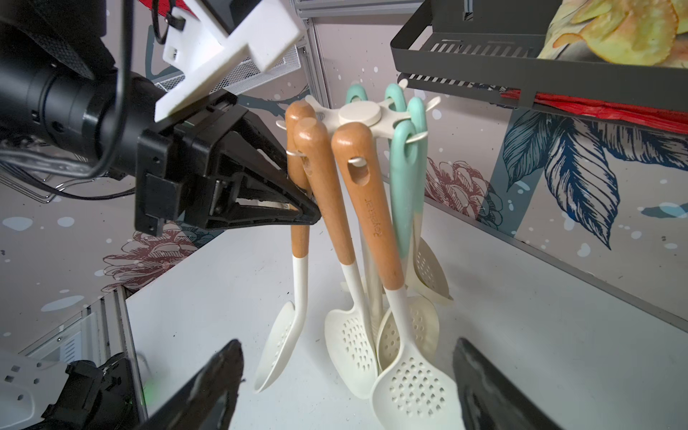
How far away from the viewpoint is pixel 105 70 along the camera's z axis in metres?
0.145

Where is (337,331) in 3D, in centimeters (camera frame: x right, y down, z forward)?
(-0.9, 14.1, 30.7)

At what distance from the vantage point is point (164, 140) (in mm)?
119

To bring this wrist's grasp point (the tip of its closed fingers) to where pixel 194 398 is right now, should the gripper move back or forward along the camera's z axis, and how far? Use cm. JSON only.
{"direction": "back", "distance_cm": 2.6}

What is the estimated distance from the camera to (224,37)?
4.74 inches

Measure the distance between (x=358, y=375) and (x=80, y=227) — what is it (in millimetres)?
673

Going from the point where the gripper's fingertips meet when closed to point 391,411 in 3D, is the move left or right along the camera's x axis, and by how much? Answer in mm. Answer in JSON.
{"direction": "right", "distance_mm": 48}

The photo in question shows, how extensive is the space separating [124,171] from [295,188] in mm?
103

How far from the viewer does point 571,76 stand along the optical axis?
0.235m

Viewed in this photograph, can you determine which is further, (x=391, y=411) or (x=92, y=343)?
(x=92, y=343)

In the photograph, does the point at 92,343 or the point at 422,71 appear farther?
the point at 92,343

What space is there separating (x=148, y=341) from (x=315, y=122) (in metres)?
0.634

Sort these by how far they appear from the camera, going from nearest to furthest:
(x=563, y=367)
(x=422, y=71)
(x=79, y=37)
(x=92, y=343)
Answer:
1. (x=79, y=37)
2. (x=422, y=71)
3. (x=563, y=367)
4. (x=92, y=343)

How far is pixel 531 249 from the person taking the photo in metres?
0.530

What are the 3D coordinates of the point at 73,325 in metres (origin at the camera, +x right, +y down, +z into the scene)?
(-0.649, 0.252, 0.575)

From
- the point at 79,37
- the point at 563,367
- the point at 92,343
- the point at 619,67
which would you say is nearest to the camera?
the point at 79,37

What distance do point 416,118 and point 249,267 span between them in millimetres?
576

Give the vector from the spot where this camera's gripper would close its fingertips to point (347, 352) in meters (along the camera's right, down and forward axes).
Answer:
(0.003, 0.112, 0.205)

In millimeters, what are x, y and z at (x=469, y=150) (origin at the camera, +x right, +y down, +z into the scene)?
(284, -132, 554)

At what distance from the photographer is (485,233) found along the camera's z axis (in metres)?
0.559

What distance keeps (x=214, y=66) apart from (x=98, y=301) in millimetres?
794

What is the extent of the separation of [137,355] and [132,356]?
0.033 ft

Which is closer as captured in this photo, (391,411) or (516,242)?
(391,411)

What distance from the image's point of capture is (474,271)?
19.78 inches

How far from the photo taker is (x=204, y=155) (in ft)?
0.426

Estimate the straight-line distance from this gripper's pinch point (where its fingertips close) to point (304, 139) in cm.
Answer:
10.2

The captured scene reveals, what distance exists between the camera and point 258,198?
192 millimetres
